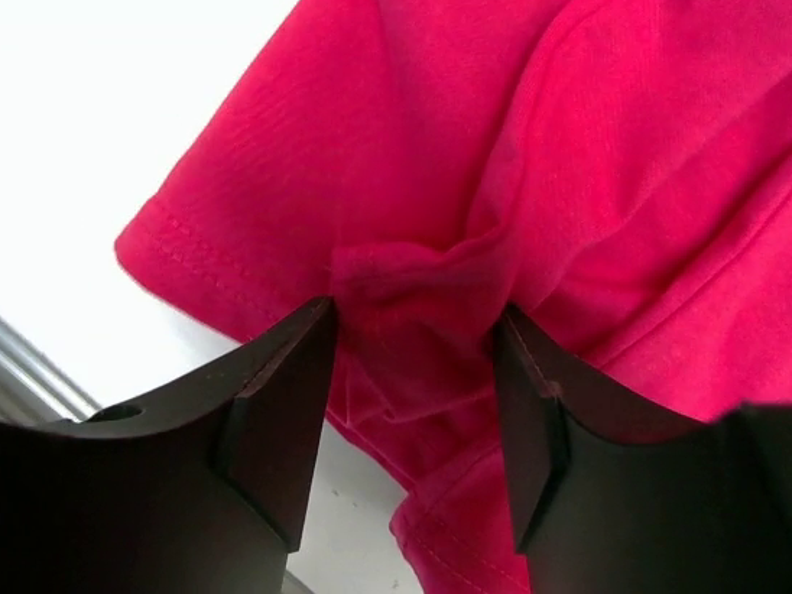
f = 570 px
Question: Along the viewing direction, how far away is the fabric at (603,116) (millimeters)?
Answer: 134 millimeters

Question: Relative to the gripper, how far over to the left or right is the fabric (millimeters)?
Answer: 46 millimeters right

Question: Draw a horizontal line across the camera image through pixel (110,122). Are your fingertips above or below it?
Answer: below

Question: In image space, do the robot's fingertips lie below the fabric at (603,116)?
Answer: yes

